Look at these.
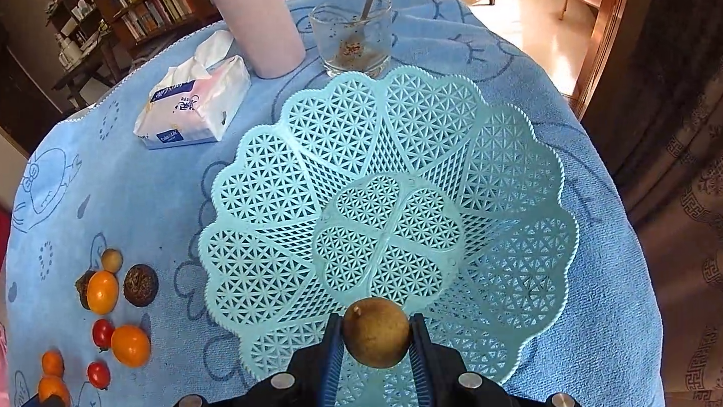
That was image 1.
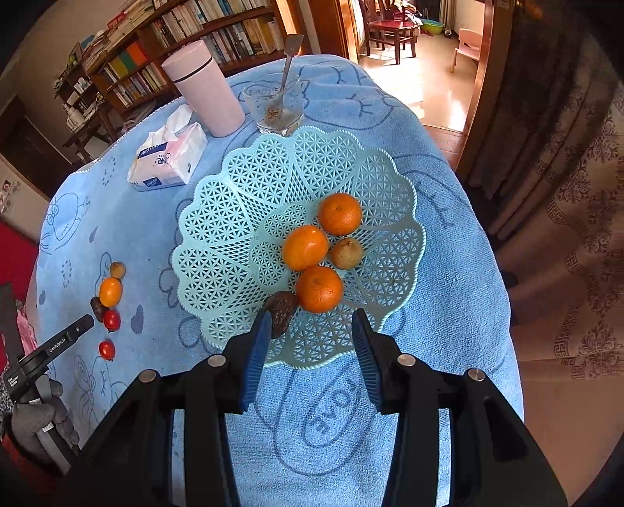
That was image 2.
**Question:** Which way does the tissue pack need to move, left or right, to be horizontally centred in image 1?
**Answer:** Right

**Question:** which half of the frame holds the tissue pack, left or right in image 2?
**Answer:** Left

